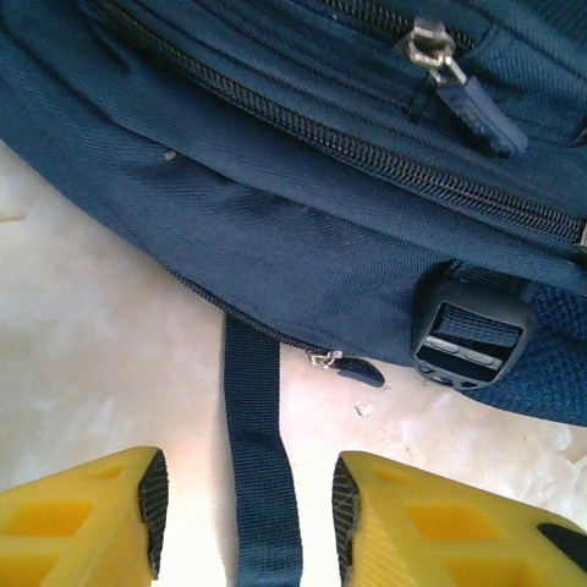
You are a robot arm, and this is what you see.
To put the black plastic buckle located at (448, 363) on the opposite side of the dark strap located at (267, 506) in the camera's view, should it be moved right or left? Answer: left
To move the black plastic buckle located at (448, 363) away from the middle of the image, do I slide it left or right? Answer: right
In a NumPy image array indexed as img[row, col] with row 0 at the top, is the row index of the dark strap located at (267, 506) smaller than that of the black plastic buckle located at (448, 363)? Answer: no
